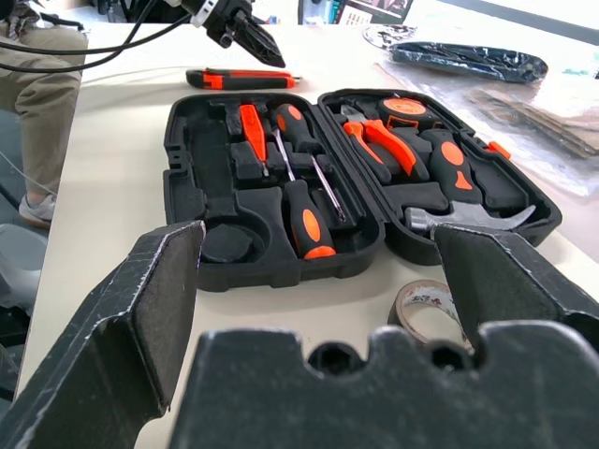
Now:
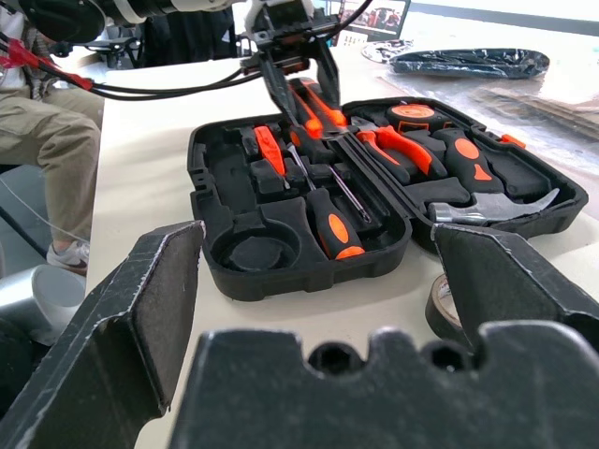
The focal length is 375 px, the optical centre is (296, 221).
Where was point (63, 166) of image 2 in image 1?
[42, 115]
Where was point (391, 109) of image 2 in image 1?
[383, 102]
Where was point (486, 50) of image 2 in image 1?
[487, 49]
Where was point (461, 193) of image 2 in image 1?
[440, 199]
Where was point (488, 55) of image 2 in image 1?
[488, 55]
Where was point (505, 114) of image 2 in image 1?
[497, 119]
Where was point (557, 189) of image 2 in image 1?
[533, 206]
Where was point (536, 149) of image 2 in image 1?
[521, 159]
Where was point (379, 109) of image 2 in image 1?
[371, 100]
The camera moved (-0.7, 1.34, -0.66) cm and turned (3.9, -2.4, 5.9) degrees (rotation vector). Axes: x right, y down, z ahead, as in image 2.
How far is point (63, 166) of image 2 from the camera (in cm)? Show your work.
Same point in image 1: (42, 115)
Lens distortion: small
With the camera's turn undone = (42, 115) rotated by (-3.9, 2.4, -5.9) degrees = (60, 169)
Shift in x = 60 - 63 = -3 px, too small to triangulate
Estimated depth ~ 117.5 cm
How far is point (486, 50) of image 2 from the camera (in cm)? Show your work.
Same point in image 1: (487, 49)
Lens distortion: small
With the camera's turn undone = (487, 49) rotated by (-3.9, 2.4, -5.9) degrees = (484, 57)
Shift in y = 57 - 50 = 7 px, too small to triangulate
Estimated depth ~ 55.9 cm
